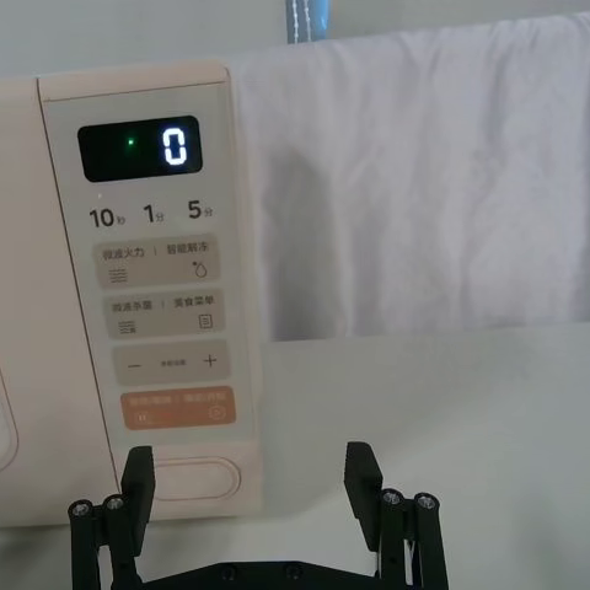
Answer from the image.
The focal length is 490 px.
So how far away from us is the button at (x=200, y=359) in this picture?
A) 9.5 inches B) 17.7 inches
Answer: A)
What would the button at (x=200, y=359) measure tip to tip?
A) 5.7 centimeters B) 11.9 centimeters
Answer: A)
